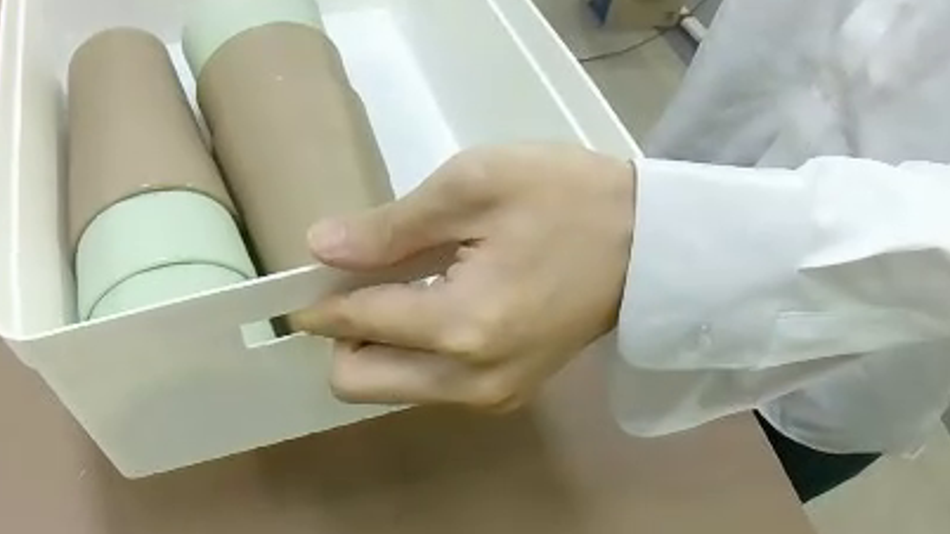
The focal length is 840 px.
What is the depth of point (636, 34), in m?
2.431
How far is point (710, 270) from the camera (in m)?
0.292
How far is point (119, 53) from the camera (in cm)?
45.1
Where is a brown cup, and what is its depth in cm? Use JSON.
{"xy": [291, 135], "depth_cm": 39.5}
